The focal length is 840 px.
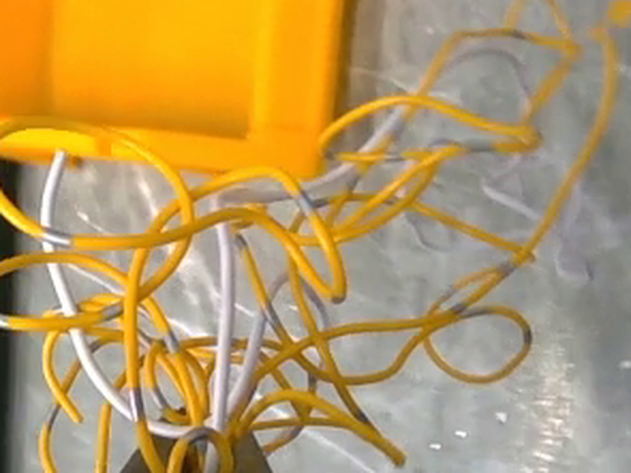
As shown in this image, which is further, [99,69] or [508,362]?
[99,69]

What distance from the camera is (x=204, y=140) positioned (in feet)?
0.936

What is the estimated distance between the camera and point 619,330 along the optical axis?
27.5 cm

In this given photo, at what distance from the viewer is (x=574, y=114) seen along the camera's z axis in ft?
0.944

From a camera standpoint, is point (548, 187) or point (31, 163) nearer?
point (548, 187)

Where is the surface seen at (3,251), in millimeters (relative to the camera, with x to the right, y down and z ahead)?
(-151, 7, 395)

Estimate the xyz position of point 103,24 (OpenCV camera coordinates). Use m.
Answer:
(-0.096, -0.095, 0.386)

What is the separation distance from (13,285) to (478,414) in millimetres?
237

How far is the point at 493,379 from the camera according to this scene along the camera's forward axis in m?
0.292

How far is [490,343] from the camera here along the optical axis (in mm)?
294

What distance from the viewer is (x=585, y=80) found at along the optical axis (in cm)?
28.7

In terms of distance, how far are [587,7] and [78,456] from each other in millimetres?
280

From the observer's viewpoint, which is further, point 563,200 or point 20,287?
point 20,287

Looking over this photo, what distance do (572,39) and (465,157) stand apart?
50mm

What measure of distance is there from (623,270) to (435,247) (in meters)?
0.063

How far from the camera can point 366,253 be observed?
31.8 centimetres

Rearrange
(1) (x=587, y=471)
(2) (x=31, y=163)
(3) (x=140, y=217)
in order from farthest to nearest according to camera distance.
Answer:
(2) (x=31, y=163)
(3) (x=140, y=217)
(1) (x=587, y=471)

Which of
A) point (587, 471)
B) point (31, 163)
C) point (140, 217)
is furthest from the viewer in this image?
point (31, 163)

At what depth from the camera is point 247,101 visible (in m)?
0.347

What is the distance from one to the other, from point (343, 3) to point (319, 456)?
0.547 ft

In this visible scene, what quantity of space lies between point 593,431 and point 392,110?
0.436 ft

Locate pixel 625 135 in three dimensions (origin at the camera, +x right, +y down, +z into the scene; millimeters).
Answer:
(98, -31, 280)

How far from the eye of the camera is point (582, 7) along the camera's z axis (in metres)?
0.290
